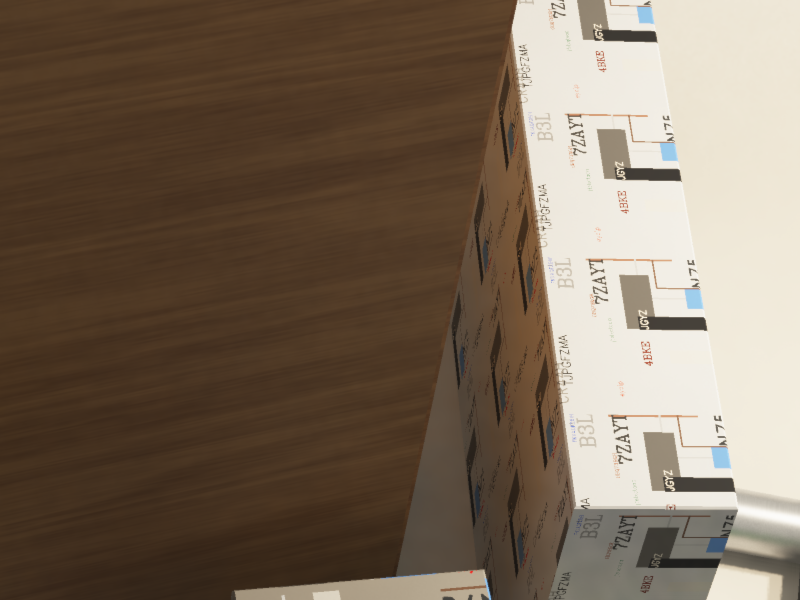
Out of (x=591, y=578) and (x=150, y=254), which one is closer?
(x=150, y=254)

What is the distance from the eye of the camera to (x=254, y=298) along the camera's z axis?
99.6cm

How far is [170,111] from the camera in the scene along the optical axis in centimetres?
91.0

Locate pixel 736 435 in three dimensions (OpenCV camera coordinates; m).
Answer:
(0.147, 0.059, 1.367)

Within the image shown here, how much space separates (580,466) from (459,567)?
0.203m

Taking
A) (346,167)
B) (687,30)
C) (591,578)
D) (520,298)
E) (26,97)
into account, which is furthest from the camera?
(687,30)

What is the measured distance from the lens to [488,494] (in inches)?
50.44

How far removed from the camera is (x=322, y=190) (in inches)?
37.96

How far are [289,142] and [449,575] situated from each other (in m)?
0.228

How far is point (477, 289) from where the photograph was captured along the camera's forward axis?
4.313 feet

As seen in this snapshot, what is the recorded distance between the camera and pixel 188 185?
0.940 metres

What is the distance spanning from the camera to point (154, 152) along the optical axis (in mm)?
923

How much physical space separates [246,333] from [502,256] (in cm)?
26.3

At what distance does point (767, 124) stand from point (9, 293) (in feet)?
2.011

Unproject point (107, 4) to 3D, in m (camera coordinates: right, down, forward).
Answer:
(-0.081, -0.081, 0.865)

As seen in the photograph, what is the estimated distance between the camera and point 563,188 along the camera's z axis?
1196 mm

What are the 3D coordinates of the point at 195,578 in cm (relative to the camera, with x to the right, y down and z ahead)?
(-7.3, 9.9, 111.7)

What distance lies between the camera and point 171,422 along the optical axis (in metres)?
1.035

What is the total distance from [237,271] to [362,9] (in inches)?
4.55

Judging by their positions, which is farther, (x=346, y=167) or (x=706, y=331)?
(x=706, y=331)

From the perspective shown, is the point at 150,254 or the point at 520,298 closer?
the point at 150,254

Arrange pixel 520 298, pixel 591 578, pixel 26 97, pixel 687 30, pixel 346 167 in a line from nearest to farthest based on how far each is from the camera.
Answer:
pixel 26 97 → pixel 346 167 → pixel 591 578 → pixel 520 298 → pixel 687 30

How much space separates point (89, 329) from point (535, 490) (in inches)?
10.03
